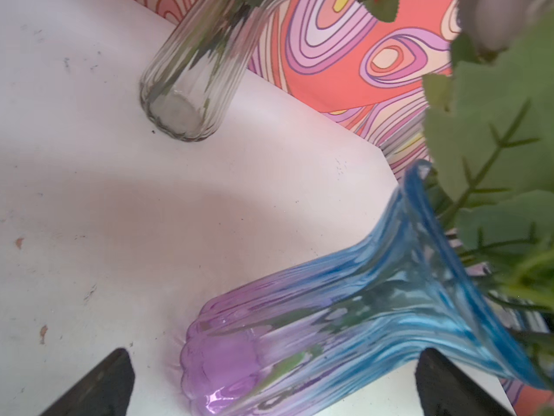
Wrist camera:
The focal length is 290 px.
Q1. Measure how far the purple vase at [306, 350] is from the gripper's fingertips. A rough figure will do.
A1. 8 cm, roughly.

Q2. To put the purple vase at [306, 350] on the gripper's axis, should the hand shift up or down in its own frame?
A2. It's down.

